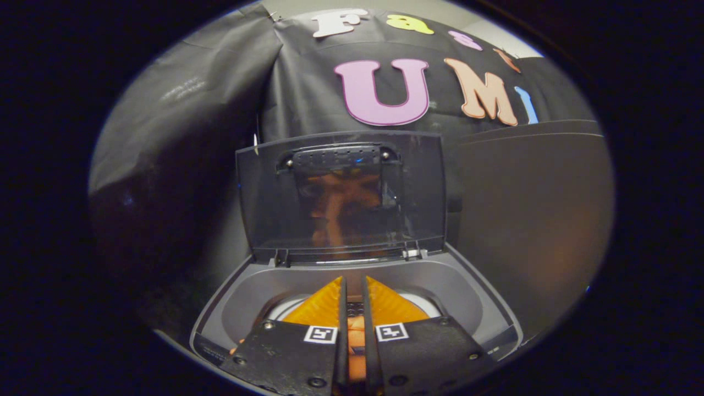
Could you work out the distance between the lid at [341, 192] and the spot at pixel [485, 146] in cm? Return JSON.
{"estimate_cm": 23.3}

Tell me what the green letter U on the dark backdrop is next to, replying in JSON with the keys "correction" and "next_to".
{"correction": "The letter U is pinkish purple, not green.", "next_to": "an orange-brown letter M"}

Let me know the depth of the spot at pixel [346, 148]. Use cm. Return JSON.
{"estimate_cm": 24.5}

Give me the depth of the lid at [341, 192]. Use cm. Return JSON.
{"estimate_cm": 26.0}

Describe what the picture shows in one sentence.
A fisheye view shows a black gripper with yellow-orange fingers and square printed markers in front of a grey device with its dark see-through lid raised, with colourful letters on a black covering behind it.

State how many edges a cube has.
A cube has 12 edges.

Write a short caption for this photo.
A two-jawed gripper reaches toward an open device beneath colourful letters.

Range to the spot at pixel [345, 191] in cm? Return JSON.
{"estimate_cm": 26.0}

